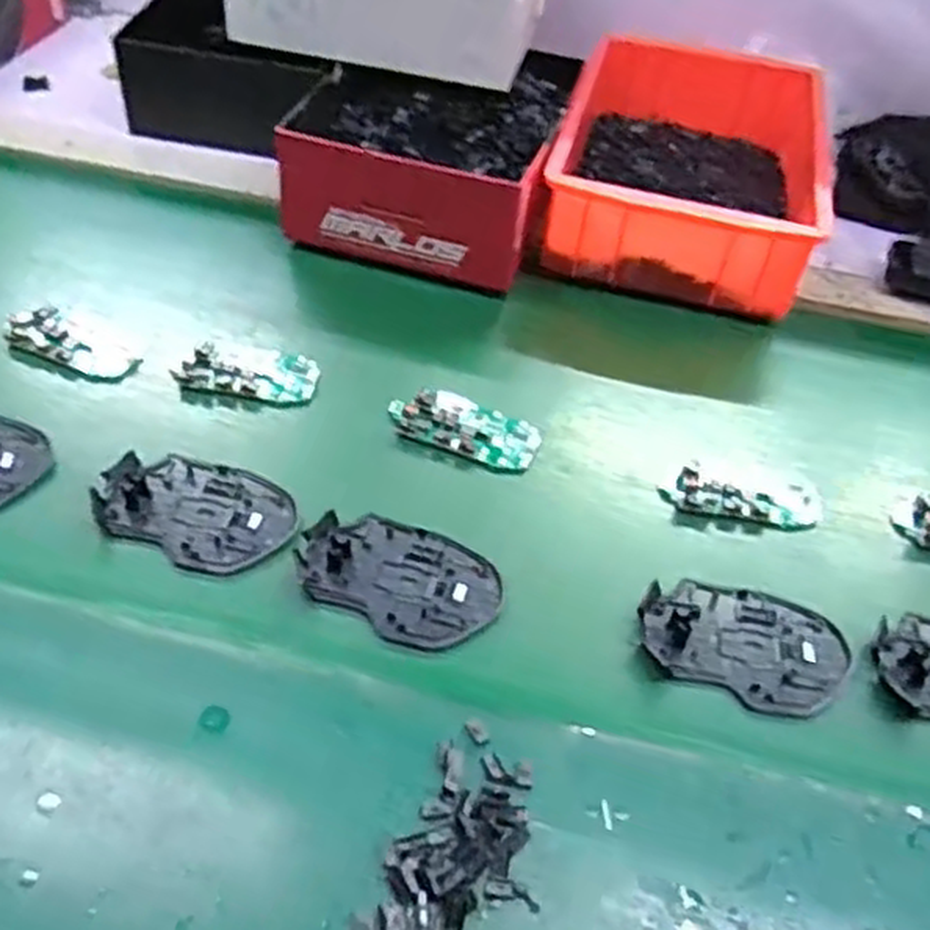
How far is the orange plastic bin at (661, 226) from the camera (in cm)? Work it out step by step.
Opposite edges: (544, 178), (834, 178)
Actual size ~ 24.3 cm
Apparent size = 834 - 544 = 290 px
Focal length ~ 940 px
Distance = focal length * actual size / apparent size = 940 * 24.3 / 290 = 78.8 cm
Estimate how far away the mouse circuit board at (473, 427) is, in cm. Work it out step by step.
Opposite edges: (390, 402), (536, 456)
Actual size ~ 10.2 cm
Apparent size = sqrt((536 - 390)**2 + (456 - 402)**2) = 156 px
Distance = focal length * actual size / apparent size = 940 * 10.2 / 156 = 61.5 cm
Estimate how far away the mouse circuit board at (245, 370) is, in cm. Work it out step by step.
Opposite edges: (172, 368), (315, 392)
Actual size ~ 9.9 cm
Apparent size = sqrt((315 - 172)**2 + (392 - 368)**2) = 145 px
Distance = focal length * actual size / apparent size = 940 * 9.9 / 145 = 64.2 cm
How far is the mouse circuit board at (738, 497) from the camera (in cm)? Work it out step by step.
Opposite edges: (658, 486), (818, 522)
Actual size ~ 10.3 cm
Apparent size = sqrt((818 - 658)**2 + (522 - 486)**2) = 164 px
Distance = focal length * actual size / apparent size = 940 * 10.3 / 164 = 59.0 cm
